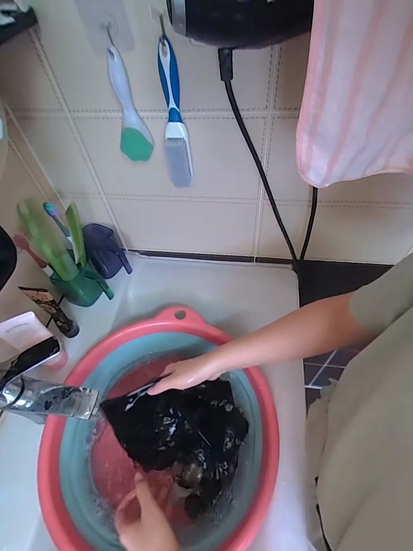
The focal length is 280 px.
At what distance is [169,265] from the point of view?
2.197 ft

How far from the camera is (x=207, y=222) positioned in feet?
1.889

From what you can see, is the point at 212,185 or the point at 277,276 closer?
the point at 212,185

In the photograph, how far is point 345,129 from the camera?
0.726 feet

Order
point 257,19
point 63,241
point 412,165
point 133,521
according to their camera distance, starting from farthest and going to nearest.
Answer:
1. point 63,241
2. point 133,521
3. point 412,165
4. point 257,19

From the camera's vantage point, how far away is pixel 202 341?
0.555 m

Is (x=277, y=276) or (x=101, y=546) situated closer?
(x=101, y=546)

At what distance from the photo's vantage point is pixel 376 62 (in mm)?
187

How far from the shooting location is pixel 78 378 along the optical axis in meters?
0.484

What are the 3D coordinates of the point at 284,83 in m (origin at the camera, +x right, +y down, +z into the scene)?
(0.096, -0.235, 0.346)

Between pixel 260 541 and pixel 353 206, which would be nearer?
pixel 260 541

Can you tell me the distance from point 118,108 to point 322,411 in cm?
54.8

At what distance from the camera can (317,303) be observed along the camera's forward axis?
41.5 centimetres

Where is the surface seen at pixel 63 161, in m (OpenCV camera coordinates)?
(-0.253, -0.202, 0.500)

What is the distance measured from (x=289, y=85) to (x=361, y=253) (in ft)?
1.216

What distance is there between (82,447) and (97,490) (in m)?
0.069

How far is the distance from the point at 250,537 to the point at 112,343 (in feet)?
1.141

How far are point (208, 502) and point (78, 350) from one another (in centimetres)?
35.1

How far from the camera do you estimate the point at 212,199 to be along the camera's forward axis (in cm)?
52.1

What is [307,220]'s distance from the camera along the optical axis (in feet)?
1.738

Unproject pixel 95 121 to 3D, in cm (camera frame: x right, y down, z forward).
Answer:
(-17.1, -23.6, 43.3)

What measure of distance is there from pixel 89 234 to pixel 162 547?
0.542m

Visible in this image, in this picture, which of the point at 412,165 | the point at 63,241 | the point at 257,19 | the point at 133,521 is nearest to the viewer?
the point at 257,19
